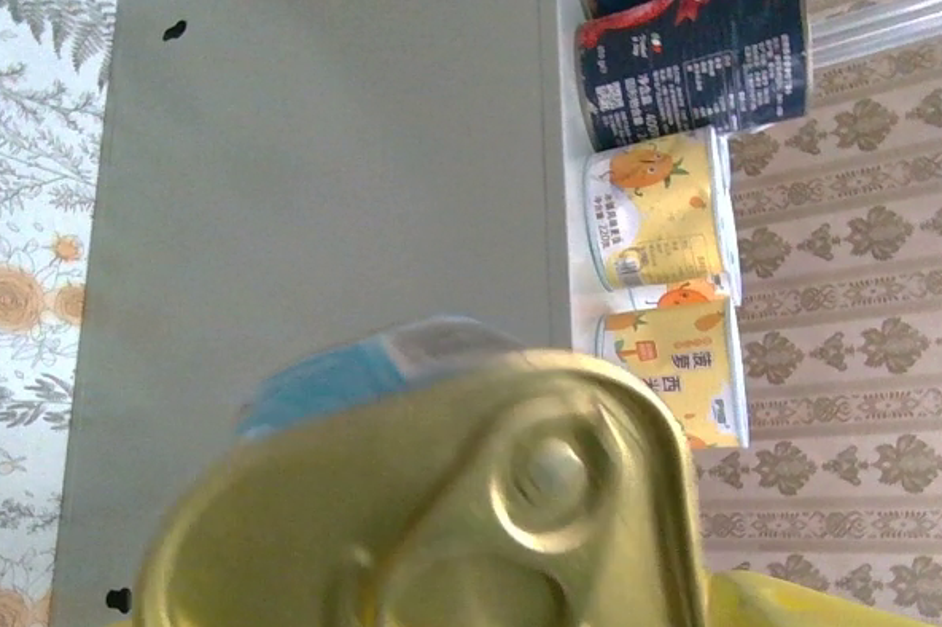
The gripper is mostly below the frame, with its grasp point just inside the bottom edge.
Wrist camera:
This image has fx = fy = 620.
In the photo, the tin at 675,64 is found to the right of the gripper.
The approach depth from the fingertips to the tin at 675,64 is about 26.5 centimeters.
